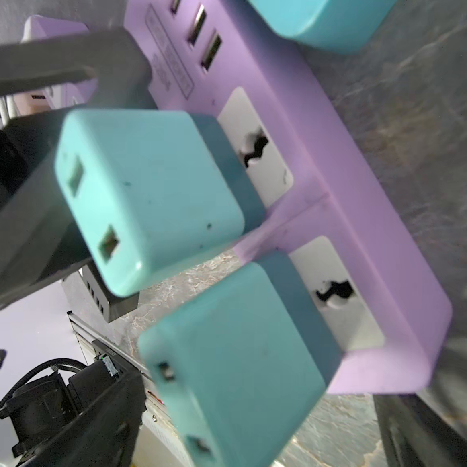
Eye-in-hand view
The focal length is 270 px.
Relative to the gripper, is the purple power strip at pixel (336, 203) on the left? No.
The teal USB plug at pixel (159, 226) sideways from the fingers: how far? 2.1cm to the left.
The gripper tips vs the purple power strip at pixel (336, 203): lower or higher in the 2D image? Lower.
